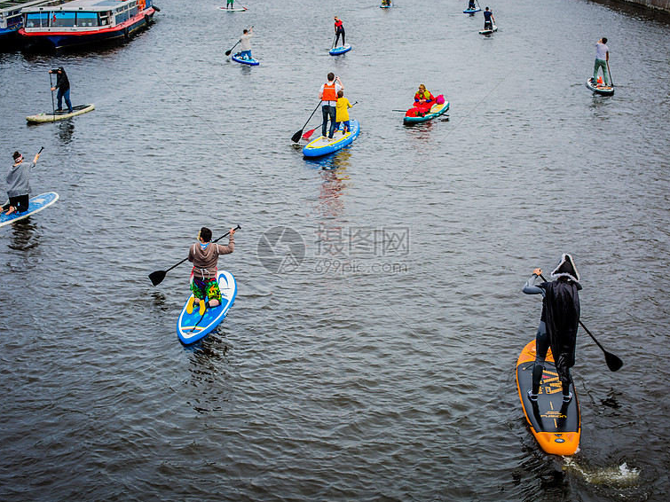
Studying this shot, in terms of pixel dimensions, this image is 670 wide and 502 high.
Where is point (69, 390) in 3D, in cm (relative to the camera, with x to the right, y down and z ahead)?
(-535, 282, 1260)

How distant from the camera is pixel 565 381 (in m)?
11.0

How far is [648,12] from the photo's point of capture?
56052 mm

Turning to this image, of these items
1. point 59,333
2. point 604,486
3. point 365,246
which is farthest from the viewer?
point 365,246

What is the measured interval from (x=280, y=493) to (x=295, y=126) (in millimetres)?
21983

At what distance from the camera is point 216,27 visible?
56.9 meters

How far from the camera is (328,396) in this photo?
1258 centimetres

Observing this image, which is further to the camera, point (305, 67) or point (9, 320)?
point (305, 67)

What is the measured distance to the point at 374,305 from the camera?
1583 cm

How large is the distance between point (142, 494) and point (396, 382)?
17.6ft

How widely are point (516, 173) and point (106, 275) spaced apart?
15.5 meters

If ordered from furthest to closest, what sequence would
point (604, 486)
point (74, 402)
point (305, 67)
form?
point (305, 67) → point (74, 402) → point (604, 486)

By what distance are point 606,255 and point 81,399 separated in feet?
46.7

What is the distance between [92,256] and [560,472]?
1366cm

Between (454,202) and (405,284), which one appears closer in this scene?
(405,284)

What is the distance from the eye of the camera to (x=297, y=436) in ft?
37.9

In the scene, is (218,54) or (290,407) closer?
(290,407)

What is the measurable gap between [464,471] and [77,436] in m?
6.96

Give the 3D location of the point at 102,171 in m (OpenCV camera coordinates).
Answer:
(-9.20, -3.14, 24.72)

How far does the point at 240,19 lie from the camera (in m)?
60.3

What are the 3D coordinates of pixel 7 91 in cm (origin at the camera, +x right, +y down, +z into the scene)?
(-1865, -907, 3555)

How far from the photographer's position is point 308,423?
11883 millimetres

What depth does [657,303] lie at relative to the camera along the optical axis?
15482 millimetres
